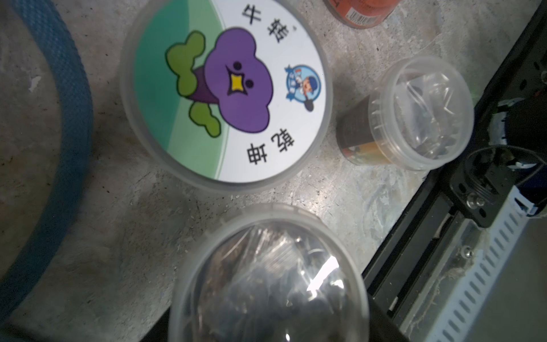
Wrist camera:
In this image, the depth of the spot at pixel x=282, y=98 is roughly 0.086 metres.
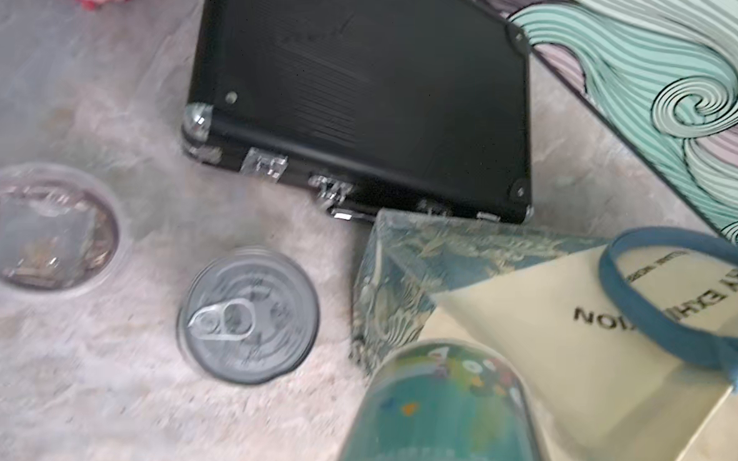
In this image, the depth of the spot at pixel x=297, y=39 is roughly 0.323 metres.
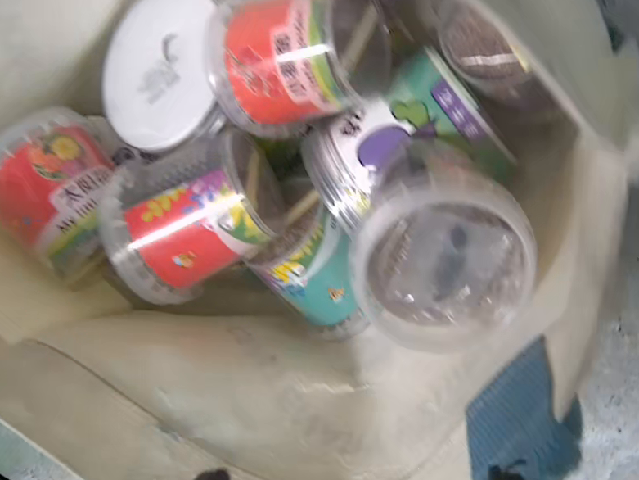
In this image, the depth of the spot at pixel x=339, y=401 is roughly 0.255 metres.
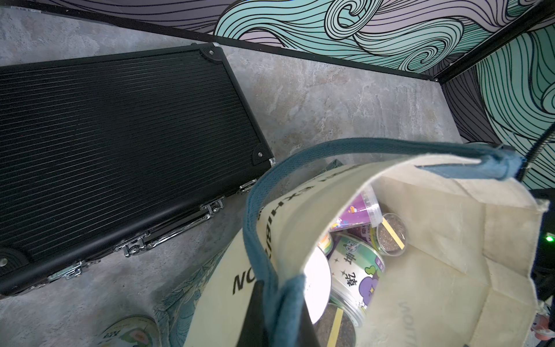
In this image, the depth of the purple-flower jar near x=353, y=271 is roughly 0.242 metres.
